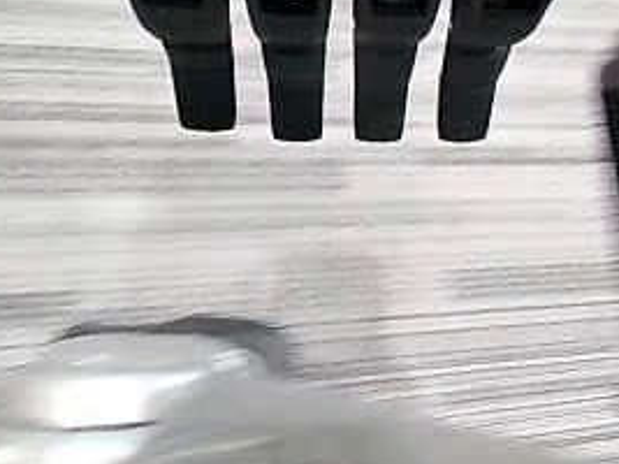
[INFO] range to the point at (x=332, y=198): 620 millimetres
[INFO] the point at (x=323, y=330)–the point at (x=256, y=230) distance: 105 millimetres
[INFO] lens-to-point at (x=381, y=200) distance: 628 millimetres
